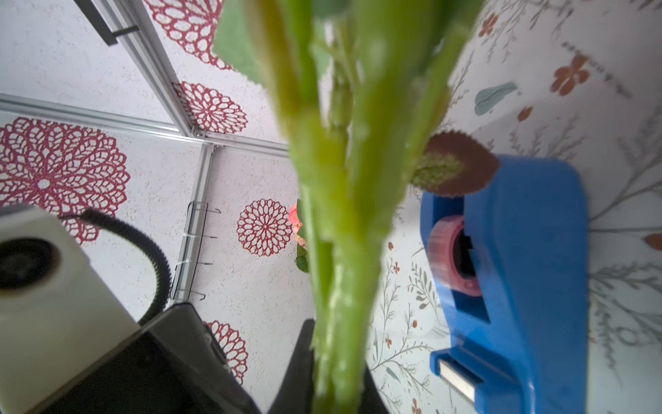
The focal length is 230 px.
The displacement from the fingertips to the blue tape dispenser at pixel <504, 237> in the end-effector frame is 0.07m to the right, 0.03m up and 0.02m forward.
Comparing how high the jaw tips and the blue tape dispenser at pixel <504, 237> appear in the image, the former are lower.
